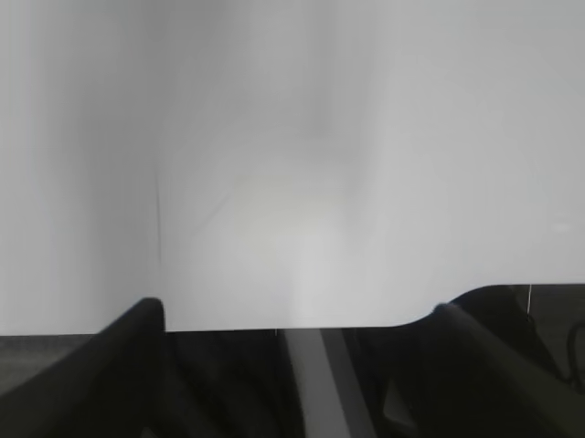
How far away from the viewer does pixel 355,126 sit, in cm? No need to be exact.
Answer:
24 centimetres
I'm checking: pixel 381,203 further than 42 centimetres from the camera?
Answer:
No
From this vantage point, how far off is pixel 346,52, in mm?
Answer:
228 millimetres
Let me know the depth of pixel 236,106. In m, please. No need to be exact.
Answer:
0.23 metres
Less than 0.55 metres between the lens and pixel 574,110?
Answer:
Yes
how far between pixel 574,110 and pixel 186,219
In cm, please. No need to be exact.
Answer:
21 centimetres
